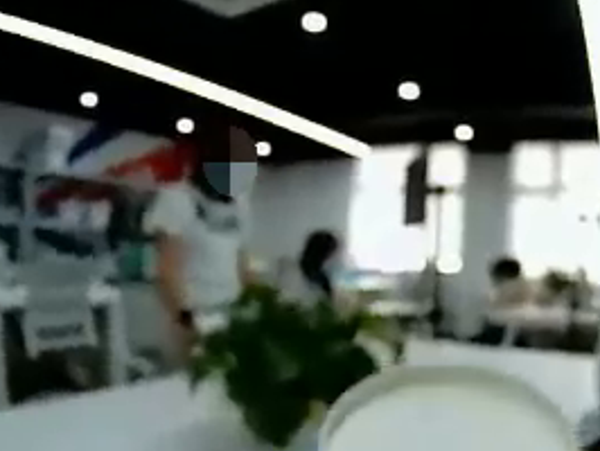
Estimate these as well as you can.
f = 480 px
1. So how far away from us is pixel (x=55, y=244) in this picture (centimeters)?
478.3
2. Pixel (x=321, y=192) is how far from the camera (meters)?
6.496
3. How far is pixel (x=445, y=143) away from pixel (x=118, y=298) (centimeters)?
451.1
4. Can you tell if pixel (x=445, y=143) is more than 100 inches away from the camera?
Yep
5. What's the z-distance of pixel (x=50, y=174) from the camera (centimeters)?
485.2
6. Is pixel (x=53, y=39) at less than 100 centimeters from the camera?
Nope
